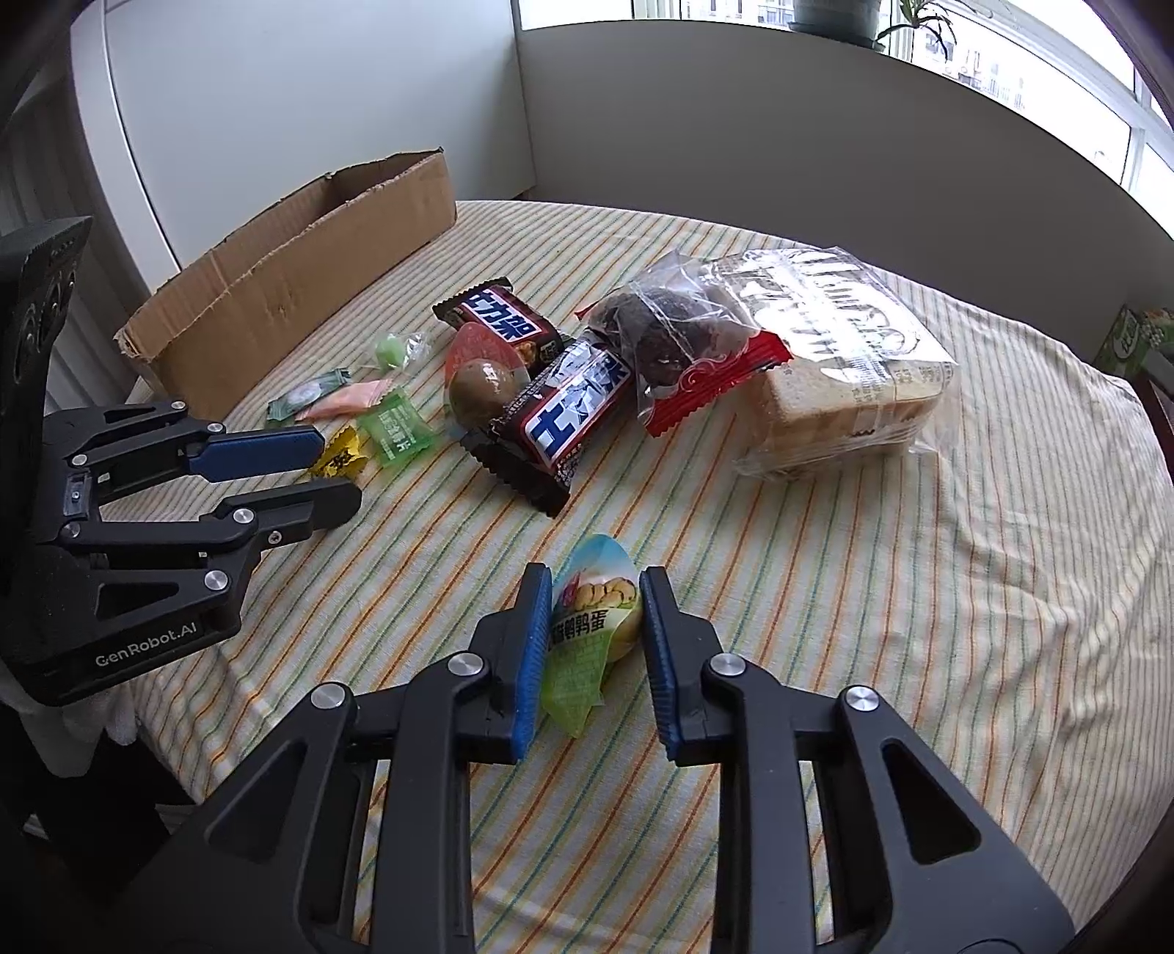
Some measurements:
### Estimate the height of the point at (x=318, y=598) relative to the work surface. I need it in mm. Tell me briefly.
Measured up from the work surface, the point at (x=318, y=598) is at 0 millimeters.

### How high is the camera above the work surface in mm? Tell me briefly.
The camera is 125 millimeters above the work surface.

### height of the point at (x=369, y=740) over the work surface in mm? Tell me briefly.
Relative to the work surface, the height of the point at (x=369, y=740) is 51 millimeters.

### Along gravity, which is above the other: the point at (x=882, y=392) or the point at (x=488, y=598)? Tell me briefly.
The one that's higher is the point at (x=882, y=392).

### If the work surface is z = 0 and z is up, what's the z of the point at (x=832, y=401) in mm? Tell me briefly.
The point at (x=832, y=401) is 30 millimeters above the work surface.

